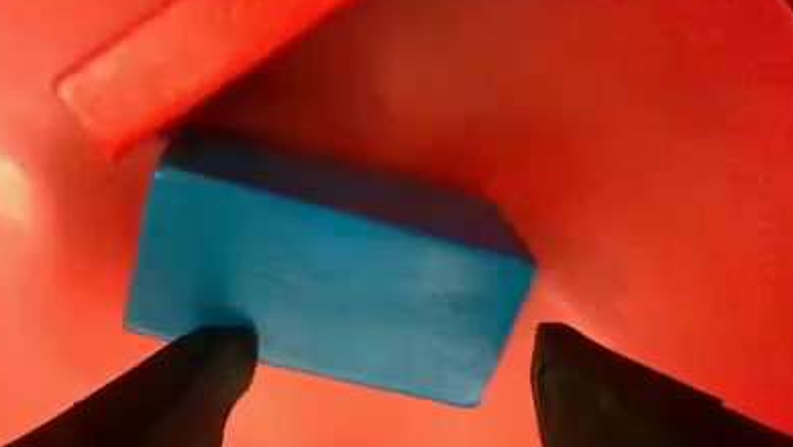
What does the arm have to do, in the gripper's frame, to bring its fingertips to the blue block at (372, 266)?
4 mm left, 14 mm up and 3 mm forward from the fingertips.
